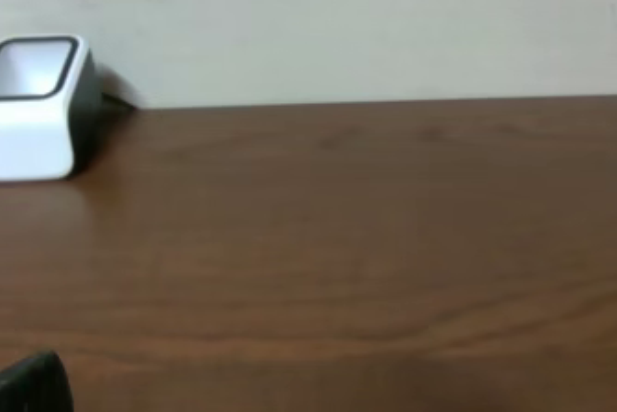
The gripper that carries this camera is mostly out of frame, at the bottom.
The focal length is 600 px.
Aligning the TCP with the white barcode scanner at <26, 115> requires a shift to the left.
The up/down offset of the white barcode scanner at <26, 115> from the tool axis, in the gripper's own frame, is 68 millimeters down.
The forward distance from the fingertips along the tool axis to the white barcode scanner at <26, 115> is 360 millimeters.
